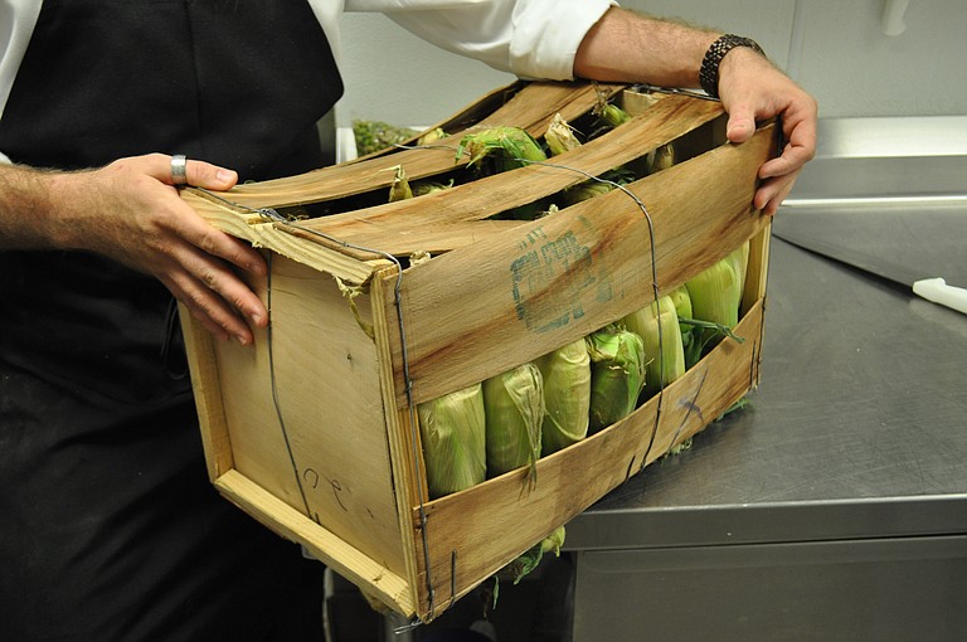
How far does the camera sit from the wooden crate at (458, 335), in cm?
~134.4 cm

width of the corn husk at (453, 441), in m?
~0.059 m

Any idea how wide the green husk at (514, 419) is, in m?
~0.053 m

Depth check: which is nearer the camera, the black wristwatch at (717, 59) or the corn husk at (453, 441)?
The corn husk

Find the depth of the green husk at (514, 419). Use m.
~1.427 m

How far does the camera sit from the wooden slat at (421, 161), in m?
~1.562 m

